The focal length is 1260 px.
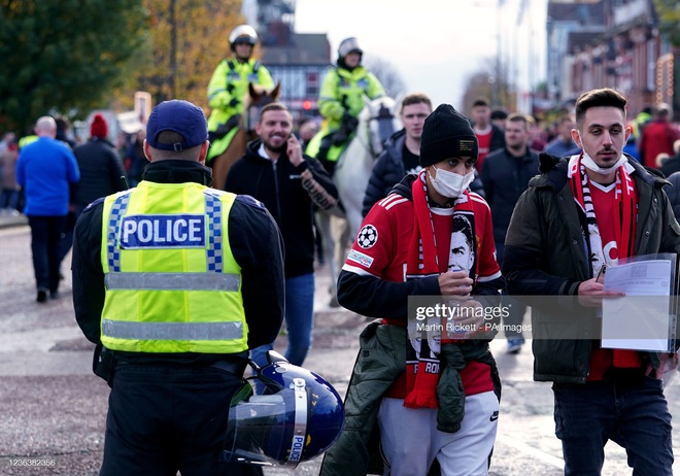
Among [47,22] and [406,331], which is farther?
[47,22]

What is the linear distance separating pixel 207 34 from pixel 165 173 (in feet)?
163

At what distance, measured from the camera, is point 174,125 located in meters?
4.45

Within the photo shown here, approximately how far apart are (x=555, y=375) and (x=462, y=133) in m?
1.03

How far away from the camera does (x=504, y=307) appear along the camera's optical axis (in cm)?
522

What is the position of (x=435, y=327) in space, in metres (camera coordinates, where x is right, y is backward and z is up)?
(0.36, -4.77, -0.34)

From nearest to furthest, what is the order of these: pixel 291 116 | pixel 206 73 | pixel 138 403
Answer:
pixel 138 403, pixel 291 116, pixel 206 73

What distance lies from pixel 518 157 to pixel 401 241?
21.2ft

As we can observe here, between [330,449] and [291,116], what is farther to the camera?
[291,116]

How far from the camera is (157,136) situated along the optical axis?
4.47 m

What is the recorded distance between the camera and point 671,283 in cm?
489

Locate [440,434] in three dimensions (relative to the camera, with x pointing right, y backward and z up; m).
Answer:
(0.39, -4.84, -0.75)

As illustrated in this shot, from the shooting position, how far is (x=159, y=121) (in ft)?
14.7

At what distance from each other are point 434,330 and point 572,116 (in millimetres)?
12759

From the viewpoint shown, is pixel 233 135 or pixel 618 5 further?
pixel 618 5

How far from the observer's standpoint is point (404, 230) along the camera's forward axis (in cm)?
490

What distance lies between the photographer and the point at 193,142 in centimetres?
447

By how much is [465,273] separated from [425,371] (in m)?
0.40

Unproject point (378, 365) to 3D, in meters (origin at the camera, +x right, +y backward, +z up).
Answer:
(0.15, -4.84, -0.49)

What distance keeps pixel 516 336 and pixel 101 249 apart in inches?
108

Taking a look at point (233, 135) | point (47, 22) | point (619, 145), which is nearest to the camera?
point (619, 145)

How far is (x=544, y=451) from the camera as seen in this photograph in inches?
294

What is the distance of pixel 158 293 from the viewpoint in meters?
4.31
